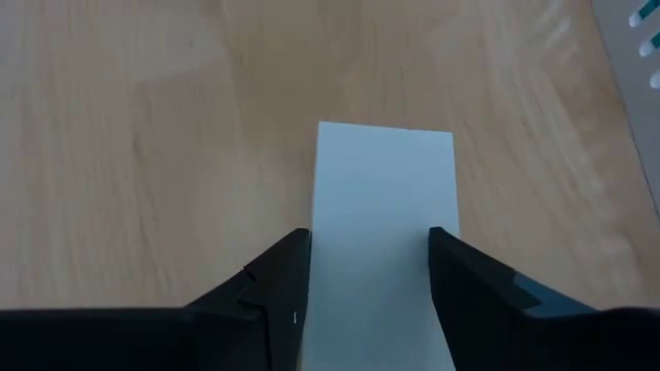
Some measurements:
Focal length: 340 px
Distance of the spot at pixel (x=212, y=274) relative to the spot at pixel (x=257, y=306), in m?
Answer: 0.062 m
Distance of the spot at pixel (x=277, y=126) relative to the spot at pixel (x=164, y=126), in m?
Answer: 0.043 m
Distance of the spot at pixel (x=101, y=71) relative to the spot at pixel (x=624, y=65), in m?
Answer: 0.216 m
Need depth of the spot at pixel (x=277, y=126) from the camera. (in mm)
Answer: 131 mm
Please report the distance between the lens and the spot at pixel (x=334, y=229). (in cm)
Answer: 11.0 cm
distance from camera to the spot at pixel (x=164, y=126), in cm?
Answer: 12.7 cm
